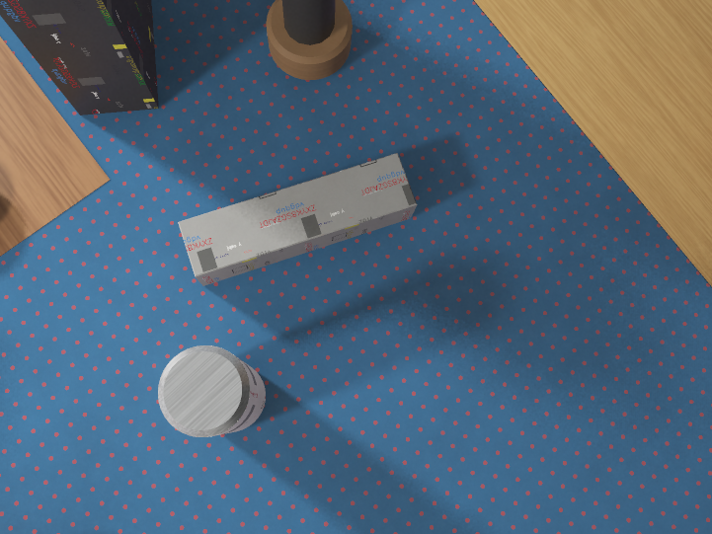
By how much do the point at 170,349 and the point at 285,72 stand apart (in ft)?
0.804

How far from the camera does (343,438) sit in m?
0.535

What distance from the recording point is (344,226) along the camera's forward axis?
1.733 ft

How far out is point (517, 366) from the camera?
21.77 inches

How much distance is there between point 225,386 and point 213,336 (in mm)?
144

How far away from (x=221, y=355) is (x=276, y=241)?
135mm

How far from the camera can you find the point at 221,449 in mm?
529

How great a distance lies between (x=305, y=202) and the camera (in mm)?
531

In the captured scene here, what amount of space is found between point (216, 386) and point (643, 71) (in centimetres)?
144.7

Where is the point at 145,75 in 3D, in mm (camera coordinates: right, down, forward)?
(-160, -146, 540)

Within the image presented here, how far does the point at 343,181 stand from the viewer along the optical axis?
53.6cm

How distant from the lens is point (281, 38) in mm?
562

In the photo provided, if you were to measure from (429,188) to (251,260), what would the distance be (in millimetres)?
159

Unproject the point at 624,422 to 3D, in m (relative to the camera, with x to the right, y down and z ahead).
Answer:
(0.208, 0.121, 0.548)

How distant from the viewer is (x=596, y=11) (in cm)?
158.8

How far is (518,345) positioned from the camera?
0.556 m

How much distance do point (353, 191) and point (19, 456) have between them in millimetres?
316

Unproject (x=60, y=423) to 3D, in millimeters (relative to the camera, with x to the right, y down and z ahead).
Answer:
(-221, 117, 526)
